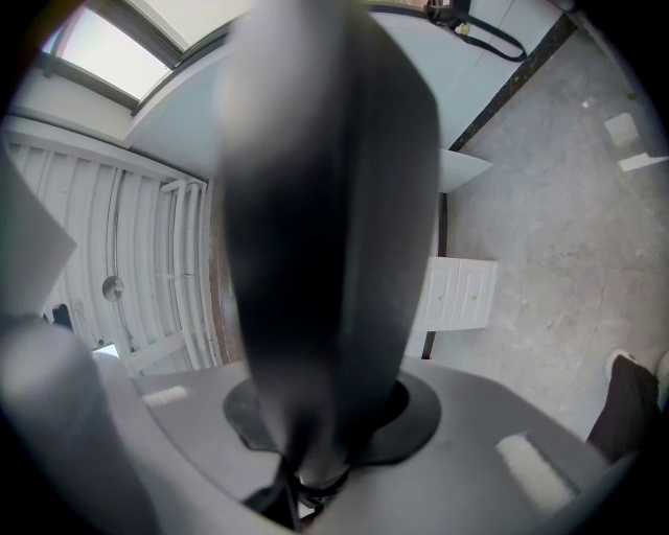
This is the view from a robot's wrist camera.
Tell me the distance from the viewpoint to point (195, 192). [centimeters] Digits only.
128.0
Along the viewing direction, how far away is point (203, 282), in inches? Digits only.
59.8
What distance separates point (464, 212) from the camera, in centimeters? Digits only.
97.2
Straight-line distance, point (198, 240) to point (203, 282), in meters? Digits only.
0.482
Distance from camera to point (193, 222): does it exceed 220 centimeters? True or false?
False
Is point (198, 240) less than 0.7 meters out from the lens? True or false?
False
